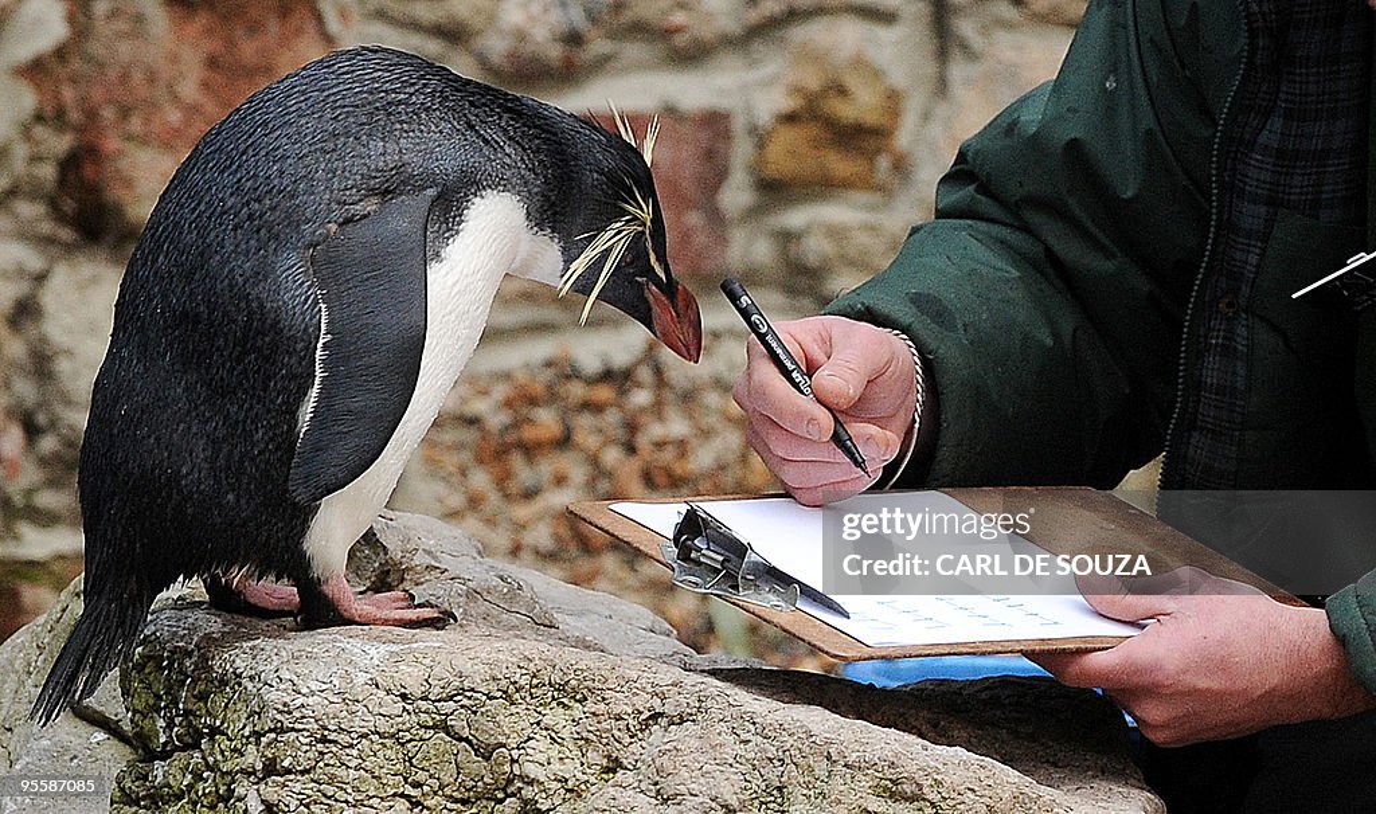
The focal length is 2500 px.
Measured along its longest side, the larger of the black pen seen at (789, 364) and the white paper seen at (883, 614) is the white paper.
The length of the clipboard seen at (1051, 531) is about 0.39 m.
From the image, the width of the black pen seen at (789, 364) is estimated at 0.01 m.
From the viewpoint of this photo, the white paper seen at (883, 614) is 1.23 m away.
